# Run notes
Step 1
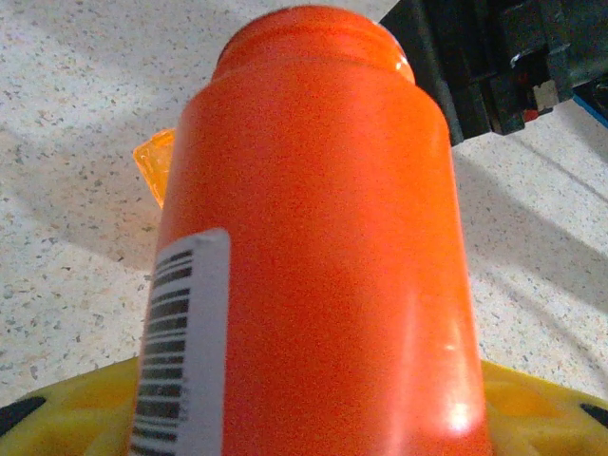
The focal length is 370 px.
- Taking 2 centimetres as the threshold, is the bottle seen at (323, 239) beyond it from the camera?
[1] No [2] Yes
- [2] Yes
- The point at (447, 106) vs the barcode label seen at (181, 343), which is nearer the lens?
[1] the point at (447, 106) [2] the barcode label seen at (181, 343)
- [2] the barcode label seen at (181, 343)
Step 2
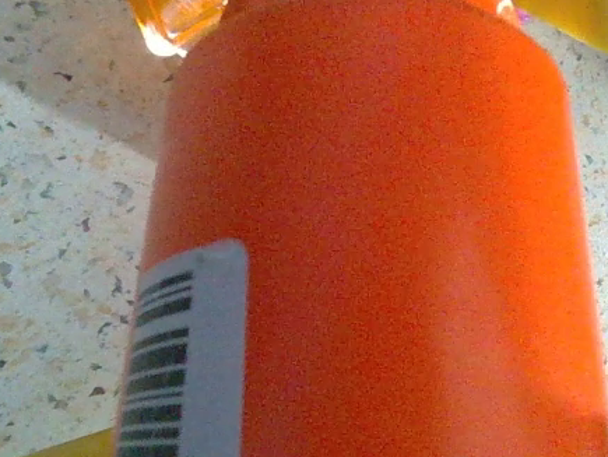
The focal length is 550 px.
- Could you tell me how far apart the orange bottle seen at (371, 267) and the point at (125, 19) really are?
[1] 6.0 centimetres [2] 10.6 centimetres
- [2] 10.6 centimetres
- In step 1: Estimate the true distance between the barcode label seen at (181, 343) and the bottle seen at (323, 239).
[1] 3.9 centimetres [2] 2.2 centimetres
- [2] 2.2 centimetres
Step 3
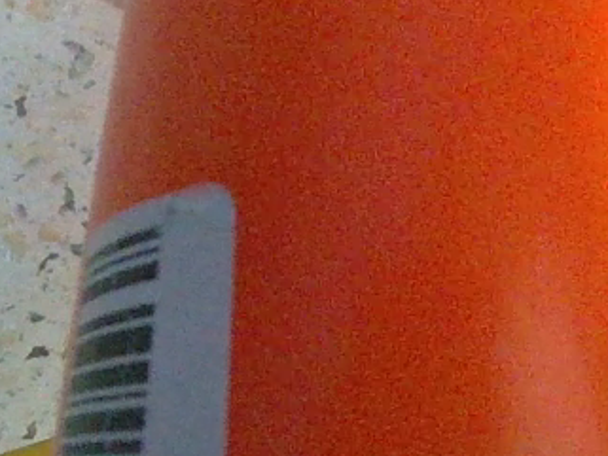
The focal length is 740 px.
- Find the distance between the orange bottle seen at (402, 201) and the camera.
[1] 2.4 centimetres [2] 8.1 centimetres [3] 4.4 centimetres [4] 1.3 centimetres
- [3] 4.4 centimetres
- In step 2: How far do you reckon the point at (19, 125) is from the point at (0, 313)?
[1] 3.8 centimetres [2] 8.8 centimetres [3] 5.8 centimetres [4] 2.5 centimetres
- [1] 3.8 centimetres
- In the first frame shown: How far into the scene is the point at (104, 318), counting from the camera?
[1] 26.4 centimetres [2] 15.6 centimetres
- [2] 15.6 centimetres
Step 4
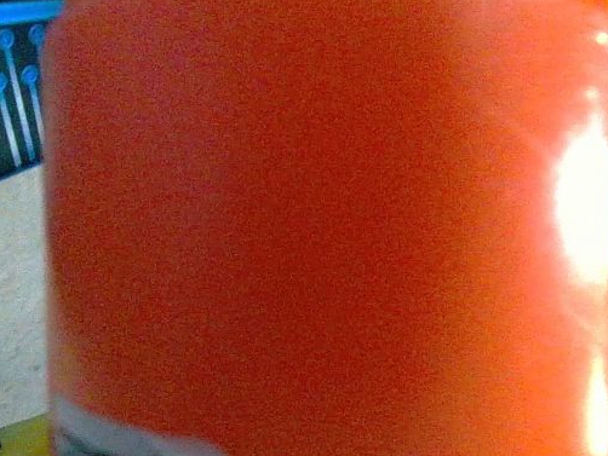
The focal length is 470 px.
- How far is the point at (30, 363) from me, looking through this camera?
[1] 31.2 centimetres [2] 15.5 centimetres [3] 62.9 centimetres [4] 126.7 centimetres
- [1] 31.2 centimetres
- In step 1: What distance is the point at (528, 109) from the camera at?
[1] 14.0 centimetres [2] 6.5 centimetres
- [1] 14.0 centimetres
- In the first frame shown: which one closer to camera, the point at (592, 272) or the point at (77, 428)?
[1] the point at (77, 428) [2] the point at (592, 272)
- [1] the point at (77, 428)
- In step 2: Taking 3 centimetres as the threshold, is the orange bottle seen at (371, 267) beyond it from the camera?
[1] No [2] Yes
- [2] Yes
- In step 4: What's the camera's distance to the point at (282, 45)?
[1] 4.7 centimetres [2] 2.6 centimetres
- [1] 4.7 centimetres
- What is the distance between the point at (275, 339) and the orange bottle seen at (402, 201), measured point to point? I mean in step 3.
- 1.1 centimetres
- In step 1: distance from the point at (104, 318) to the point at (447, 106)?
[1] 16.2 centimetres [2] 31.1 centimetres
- [1] 16.2 centimetres
